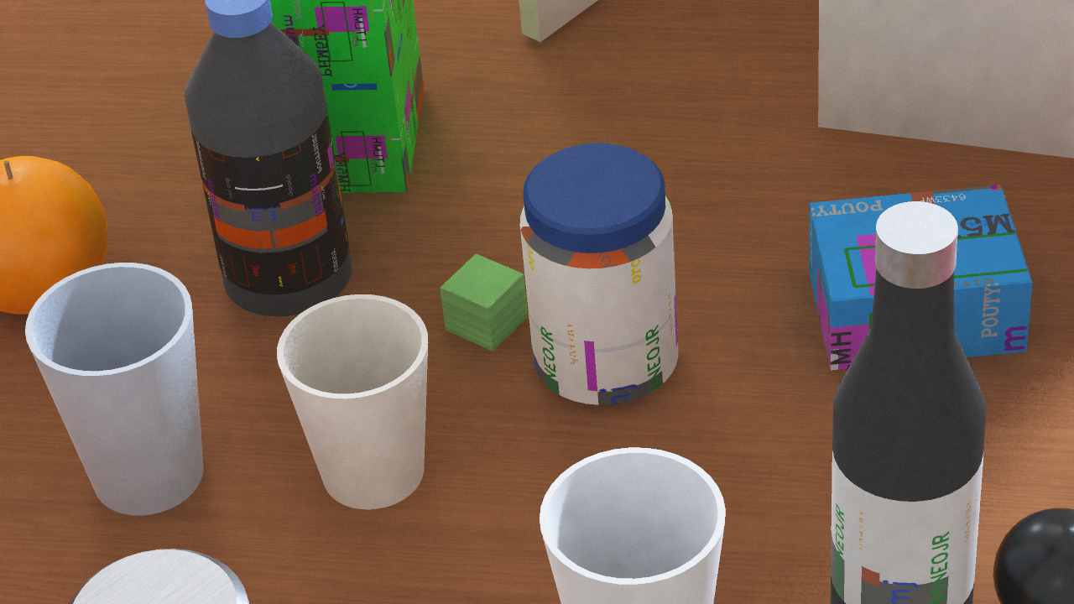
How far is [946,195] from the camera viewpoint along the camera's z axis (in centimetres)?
121.3

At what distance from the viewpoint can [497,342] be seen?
1.222 m

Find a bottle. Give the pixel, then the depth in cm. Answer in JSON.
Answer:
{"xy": [908, 429], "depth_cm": 95.2}

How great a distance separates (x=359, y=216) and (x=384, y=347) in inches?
6.85

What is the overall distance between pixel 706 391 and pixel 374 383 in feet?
0.525

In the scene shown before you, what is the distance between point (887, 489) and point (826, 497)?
16.4 centimetres

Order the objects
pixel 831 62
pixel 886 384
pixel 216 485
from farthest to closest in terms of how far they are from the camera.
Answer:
pixel 831 62
pixel 216 485
pixel 886 384

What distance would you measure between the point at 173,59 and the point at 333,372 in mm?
340

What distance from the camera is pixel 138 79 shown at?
4.626 ft

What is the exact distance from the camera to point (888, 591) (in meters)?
1.010

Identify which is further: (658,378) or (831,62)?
(831,62)

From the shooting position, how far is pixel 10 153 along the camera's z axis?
4.486 ft

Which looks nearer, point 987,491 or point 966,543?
point 966,543

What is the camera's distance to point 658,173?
113.7cm

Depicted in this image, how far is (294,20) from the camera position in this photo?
124.5 centimetres

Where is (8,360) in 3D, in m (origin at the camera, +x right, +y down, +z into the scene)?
(-0.265, 0.029, 1.242)

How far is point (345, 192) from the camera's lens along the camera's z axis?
132.0cm

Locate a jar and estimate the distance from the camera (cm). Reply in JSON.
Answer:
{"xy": [600, 273], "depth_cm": 112.4}

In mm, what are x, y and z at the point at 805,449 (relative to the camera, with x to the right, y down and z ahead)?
(126, 69, 1157)
